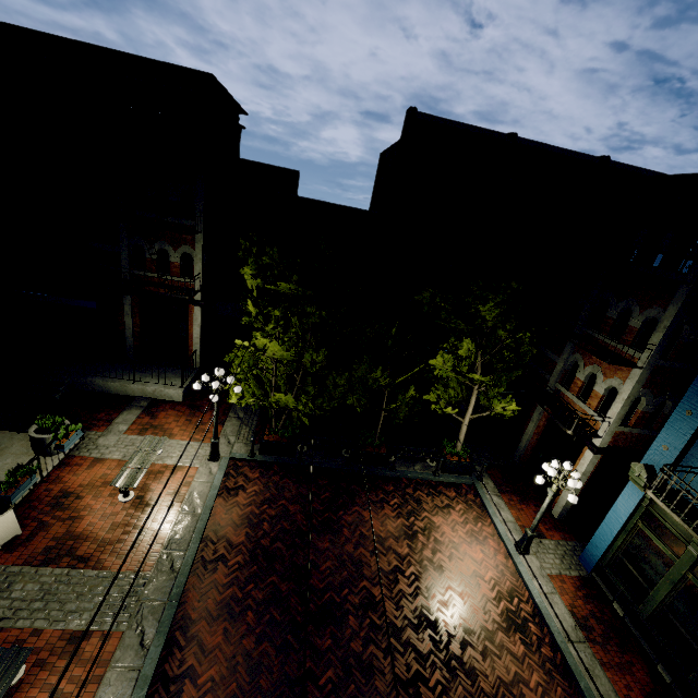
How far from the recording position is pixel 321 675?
7.64 m

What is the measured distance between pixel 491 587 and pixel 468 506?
3.01m

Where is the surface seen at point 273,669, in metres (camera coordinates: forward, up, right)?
(7.59, -6.96, -1.65)

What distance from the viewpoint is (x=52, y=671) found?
682 cm

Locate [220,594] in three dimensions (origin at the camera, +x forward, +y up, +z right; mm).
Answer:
(8719, -6144, -3201)

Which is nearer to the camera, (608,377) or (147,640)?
(147,640)

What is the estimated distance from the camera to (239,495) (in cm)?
1154

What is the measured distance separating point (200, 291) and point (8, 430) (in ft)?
26.8

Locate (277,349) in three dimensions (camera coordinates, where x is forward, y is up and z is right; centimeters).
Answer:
(1084, -2, -222)

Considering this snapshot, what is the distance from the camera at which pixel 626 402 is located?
1120 centimetres

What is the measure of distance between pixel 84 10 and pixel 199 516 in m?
108

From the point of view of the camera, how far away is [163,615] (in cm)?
796

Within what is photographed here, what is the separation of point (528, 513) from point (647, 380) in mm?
6227

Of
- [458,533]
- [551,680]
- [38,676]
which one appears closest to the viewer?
[38,676]

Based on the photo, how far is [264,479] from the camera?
12.4 m

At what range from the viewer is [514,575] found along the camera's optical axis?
10797mm

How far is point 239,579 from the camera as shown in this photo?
9.13 metres

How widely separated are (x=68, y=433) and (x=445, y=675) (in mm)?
12386

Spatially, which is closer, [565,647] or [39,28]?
[565,647]

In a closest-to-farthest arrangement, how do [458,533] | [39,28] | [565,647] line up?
[565,647] < [458,533] < [39,28]

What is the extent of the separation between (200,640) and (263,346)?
7.05 metres

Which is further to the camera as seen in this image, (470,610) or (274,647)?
(470,610)

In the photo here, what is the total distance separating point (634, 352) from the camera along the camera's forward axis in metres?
10.5
